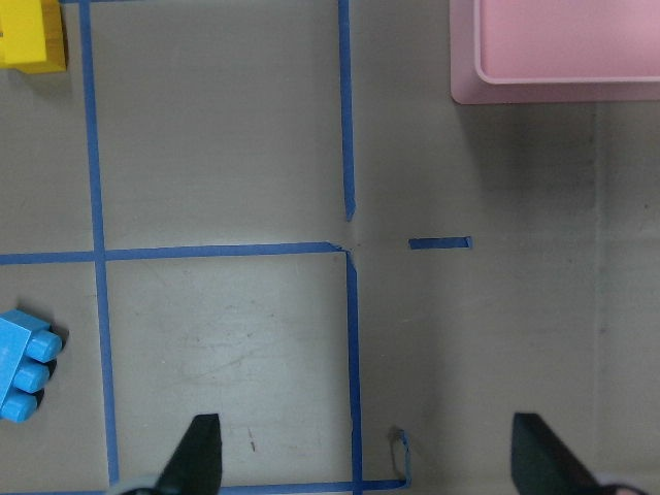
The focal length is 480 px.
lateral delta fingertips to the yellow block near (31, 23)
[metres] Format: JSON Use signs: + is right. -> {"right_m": -0.275}
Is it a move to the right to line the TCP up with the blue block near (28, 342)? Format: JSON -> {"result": false}
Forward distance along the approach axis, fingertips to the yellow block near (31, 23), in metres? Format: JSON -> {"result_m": 0.276}
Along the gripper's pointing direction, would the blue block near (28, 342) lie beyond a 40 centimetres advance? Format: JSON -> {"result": false}
